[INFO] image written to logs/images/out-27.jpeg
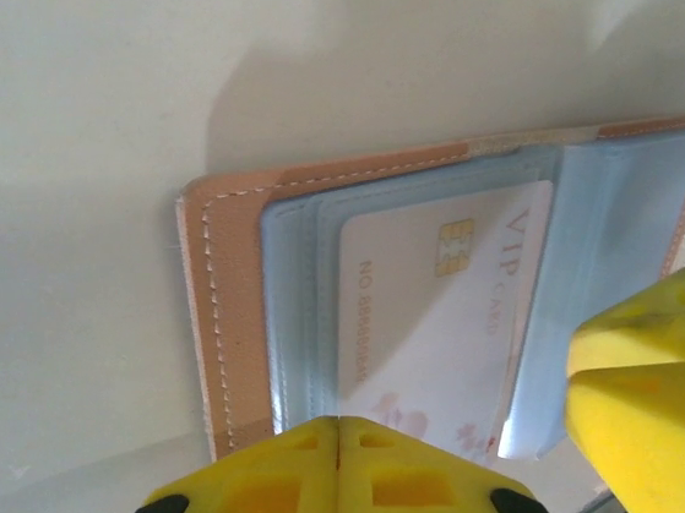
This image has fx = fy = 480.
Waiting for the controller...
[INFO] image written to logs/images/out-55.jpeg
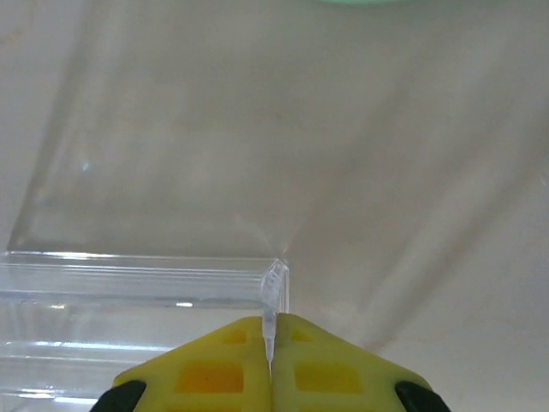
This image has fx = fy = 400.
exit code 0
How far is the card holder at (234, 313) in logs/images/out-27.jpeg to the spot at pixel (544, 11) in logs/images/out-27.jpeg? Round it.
From the card holder at (234, 313) in logs/images/out-27.jpeg to the spot at pixel (544, 11) in logs/images/out-27.jpeg it is 9 cm.
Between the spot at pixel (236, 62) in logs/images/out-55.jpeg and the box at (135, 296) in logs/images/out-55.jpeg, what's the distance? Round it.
The spot at pixel (236, 62) in logs/images/out-55.jpeg and the box at (135, 296) in logs/images/out-55.jpeg are 9 cm apart.
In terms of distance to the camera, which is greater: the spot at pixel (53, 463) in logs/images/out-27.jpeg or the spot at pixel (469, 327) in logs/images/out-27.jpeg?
Of the spot at pixel (53, 463) in logs/images/out-27.jpeg and the spot at pixel (469, 327) in logs/images/out-27.jpeg, the more distant from the viewpoint is the spot at pixel (469, 327) in logs/images/out-27.jpeg.
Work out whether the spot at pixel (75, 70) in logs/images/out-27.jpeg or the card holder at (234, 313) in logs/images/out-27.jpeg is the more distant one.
For the spot at pixel (75, 70) in logs/images/out-27.jpeg versus the card holder at (234, 313) in logs/images/out-27.jpeg, the deeper object is the card holder at (234, 313) in logs/images/out-27.jpeg.
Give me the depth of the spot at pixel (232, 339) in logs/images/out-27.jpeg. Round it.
The spot at pixel (232, 339) in logs/images/out-27.jpeg lies at roughly 8 cm from the camera.
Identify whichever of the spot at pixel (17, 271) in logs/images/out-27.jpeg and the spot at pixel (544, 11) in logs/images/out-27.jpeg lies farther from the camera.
Checking the spot at pixel (17, 271) in logs/images/out-27.jpeg against the spot at pixel (544, 11) in logs/images/out-27.jpeg, the farther from the camera turns out to be the spot at pixel (544, 11) in logs/images/out-27.jpeg.
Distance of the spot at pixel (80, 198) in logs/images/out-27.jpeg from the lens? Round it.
The camera sees the spot at pixel (80, 198) in logs/images/out-27.jpeg at a depth of 7 cm.
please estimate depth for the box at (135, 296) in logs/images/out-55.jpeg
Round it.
The distance between the lens and the box at (135, 296) in logs/images/out-55.jpeg is 15 cm.
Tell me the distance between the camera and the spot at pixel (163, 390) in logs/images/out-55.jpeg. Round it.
The spot at pixel (163, 390) in logs/images/out-55.jpeg lies at roughly 6 cm from the camera.
